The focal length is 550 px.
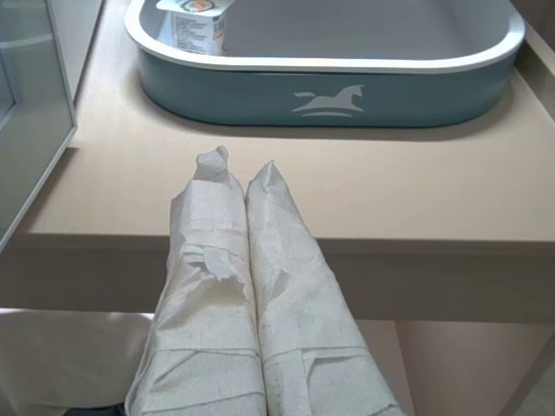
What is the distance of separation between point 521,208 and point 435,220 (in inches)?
2.54

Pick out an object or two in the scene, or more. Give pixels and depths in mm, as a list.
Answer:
- blue tray (330, 89): 459 mm

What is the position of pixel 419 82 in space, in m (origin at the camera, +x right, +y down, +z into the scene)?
(0.108, -0.098, 0.461)

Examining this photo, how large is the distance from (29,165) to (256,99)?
0.622 ft

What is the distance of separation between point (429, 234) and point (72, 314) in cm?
43.4

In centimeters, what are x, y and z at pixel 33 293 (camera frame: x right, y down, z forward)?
(-19.5, 6.9, 42.0)

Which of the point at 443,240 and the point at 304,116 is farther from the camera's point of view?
the point at 304,116

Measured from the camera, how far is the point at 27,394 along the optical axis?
693 millimetres

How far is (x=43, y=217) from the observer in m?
0.384

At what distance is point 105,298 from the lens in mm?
426

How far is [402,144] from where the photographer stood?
1.550ft

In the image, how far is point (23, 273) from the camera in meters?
0.401

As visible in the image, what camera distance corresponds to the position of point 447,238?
39.7cm

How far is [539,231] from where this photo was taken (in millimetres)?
409

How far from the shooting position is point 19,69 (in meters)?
0.363

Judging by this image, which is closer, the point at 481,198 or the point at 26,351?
the point at 481,198

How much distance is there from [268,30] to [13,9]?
0.315m

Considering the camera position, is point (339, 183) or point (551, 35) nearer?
point (339, 183)
